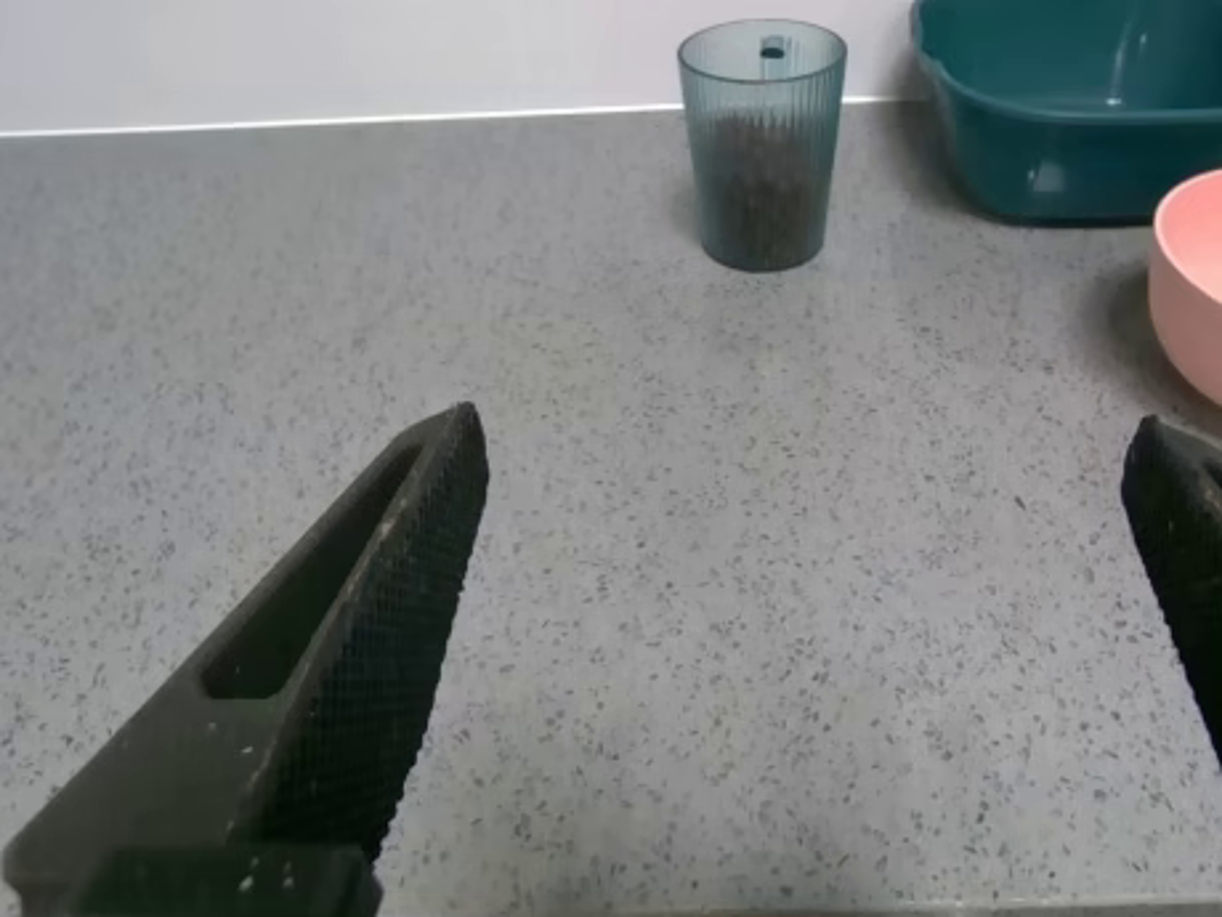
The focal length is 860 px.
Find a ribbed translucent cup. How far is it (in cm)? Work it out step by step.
Position in the image: (763, 198)
Edges: (692, 146), (835, 146)
Size in pixels = 835 - 692 = 143 px
Actual size ≈ 7.5 cm
Depth = focal length * actual size / size in pixels = 860 * 7.5 / 143 = 45.1 cm
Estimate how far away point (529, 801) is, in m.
0.273
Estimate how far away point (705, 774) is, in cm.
27.7
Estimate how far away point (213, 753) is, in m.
0.069
